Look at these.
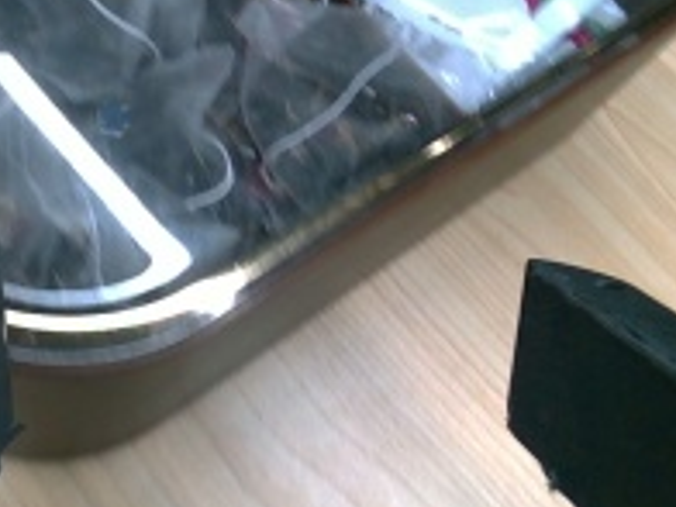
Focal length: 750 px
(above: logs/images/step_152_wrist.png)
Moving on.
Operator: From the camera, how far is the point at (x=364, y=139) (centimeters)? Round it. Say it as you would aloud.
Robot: seventeen centimetres
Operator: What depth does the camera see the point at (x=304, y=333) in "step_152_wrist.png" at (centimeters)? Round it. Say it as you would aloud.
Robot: twenty centimetres
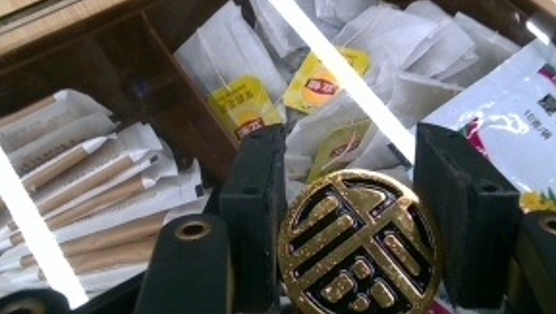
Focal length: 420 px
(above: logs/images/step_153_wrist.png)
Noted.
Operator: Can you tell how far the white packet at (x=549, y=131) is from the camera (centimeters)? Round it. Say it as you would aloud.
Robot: thirteen centimetres
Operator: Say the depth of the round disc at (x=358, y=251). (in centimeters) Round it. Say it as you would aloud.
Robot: eight centimetres
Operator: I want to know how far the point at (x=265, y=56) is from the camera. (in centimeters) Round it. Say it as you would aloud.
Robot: seventeen centimetres
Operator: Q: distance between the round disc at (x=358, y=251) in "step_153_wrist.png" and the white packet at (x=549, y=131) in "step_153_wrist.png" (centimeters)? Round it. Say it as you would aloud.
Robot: nine centimetres
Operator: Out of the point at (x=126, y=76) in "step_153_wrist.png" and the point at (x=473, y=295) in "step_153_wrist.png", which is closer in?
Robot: the point at (x=473, y=295) in "step_153_wrist.png"
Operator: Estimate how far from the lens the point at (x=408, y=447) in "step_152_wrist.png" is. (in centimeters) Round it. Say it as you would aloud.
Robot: nineteen centimetres
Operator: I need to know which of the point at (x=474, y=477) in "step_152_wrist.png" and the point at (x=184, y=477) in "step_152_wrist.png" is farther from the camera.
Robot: the point at (x=474, y=477) in "step_152_wrist.png"
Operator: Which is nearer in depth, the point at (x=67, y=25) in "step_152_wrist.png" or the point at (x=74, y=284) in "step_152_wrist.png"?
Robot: the point at (x=74, y=284) in "step_152_wrist.png"
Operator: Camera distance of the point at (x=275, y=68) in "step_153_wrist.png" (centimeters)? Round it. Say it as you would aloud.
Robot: seventeen centimetres
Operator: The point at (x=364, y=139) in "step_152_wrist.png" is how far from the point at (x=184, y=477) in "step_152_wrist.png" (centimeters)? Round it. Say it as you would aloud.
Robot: nine centimetres
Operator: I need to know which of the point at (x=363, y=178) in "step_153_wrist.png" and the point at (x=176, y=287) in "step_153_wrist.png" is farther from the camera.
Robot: the point at (x=363, y=178) in "step_153_wrist.png"
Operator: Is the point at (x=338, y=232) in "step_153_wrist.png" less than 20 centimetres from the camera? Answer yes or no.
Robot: yes
